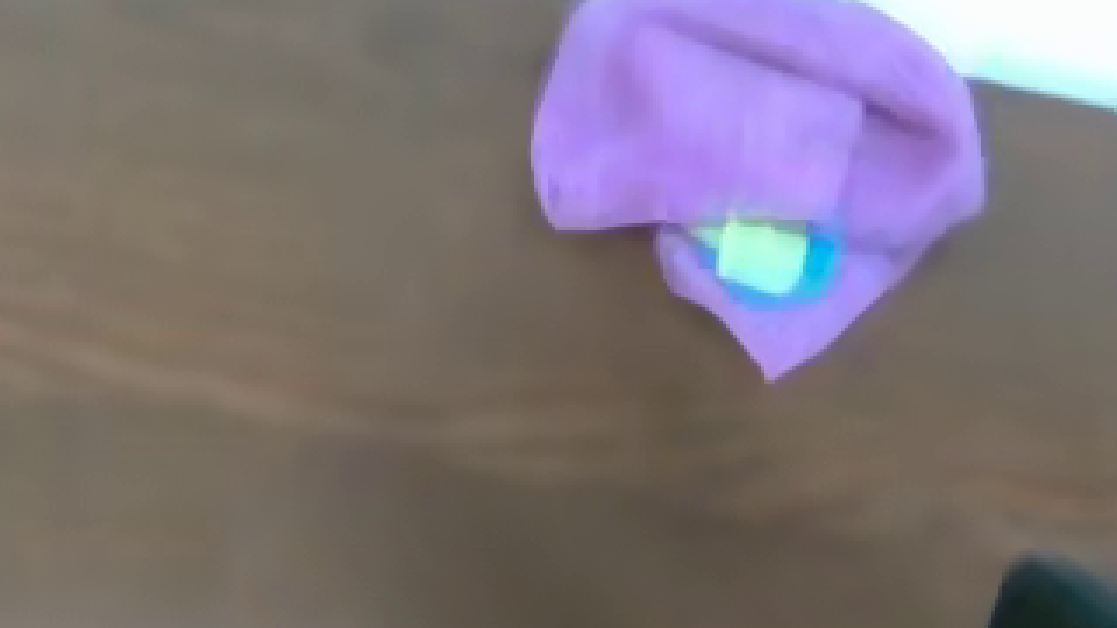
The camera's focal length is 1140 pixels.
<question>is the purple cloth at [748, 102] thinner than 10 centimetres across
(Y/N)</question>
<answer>N</answer>
